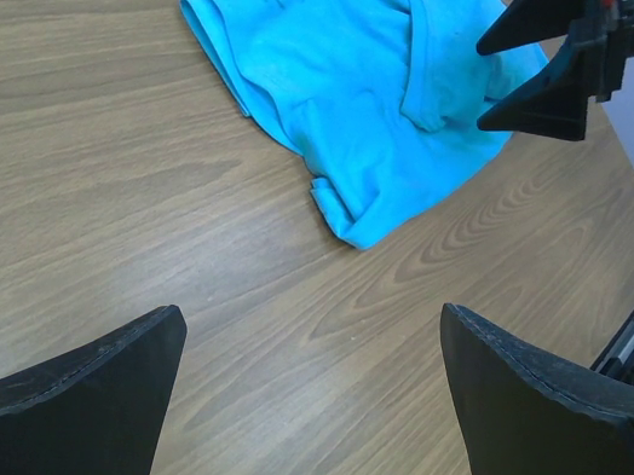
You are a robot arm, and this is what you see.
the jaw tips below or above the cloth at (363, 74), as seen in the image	below
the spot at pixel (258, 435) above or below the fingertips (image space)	below
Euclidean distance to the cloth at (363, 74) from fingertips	12.1 in
